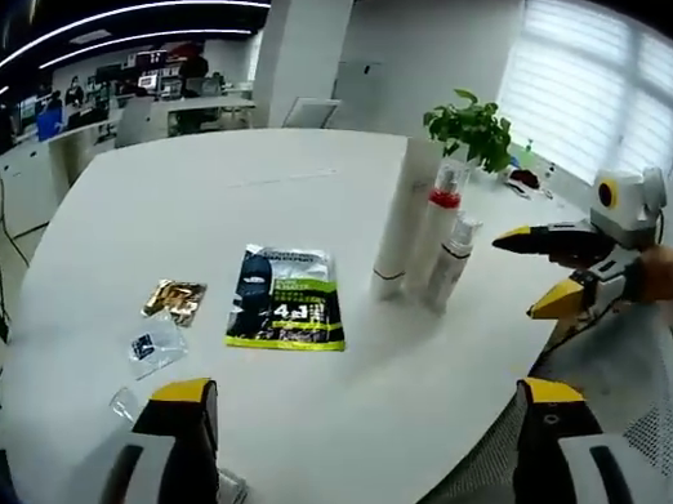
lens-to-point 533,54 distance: 57.0 inches
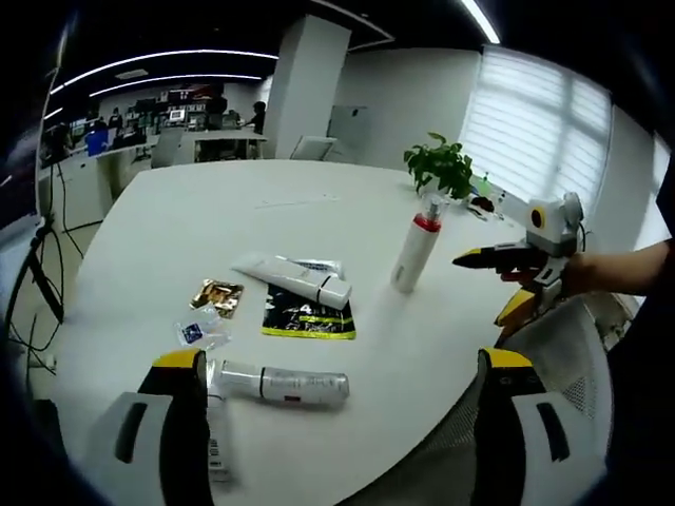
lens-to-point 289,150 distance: 109.4 inches
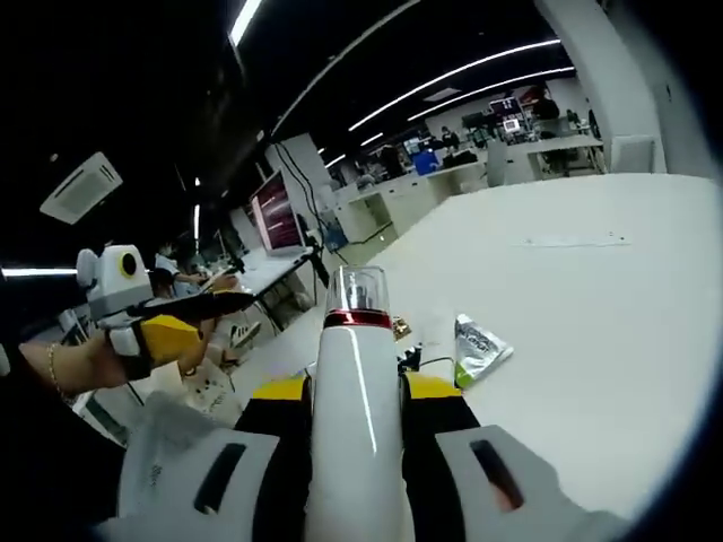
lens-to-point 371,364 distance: 4.0 inches
